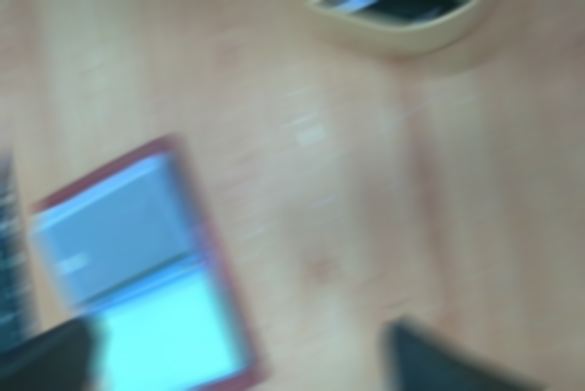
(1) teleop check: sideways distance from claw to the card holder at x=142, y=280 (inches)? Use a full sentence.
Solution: The side-to-side move that centers the gripper on the card holder at x=142, y=280 is 2.5 inches to the left.
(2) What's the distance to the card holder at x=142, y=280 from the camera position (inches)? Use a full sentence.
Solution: The distance from the camera to the card holder at x=142, y=280 is 11.8 inches.
